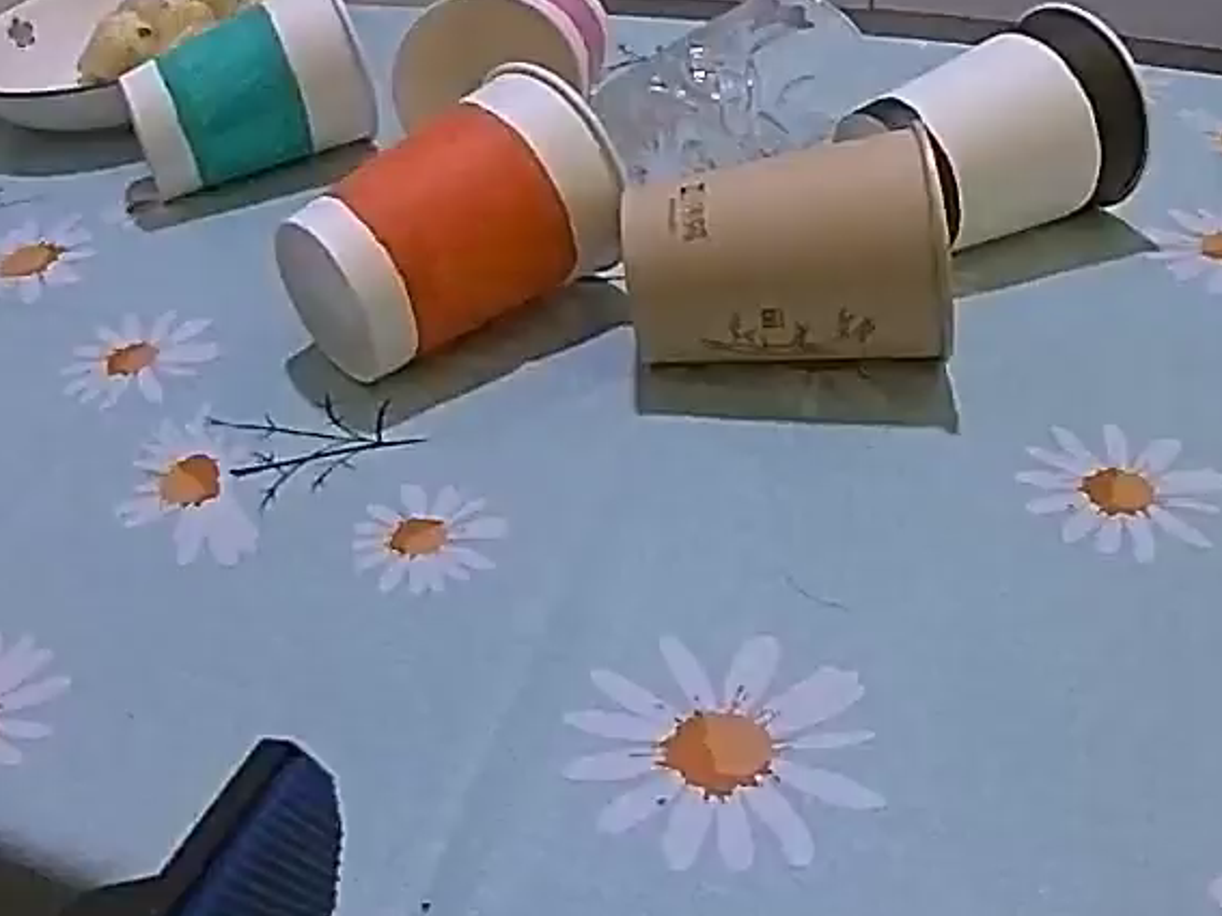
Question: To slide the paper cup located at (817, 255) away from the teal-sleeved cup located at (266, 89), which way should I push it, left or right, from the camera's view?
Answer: Right.

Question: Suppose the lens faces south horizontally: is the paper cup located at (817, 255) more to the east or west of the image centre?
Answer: West.

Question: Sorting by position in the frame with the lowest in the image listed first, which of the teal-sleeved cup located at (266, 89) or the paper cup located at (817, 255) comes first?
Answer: The paper cup.

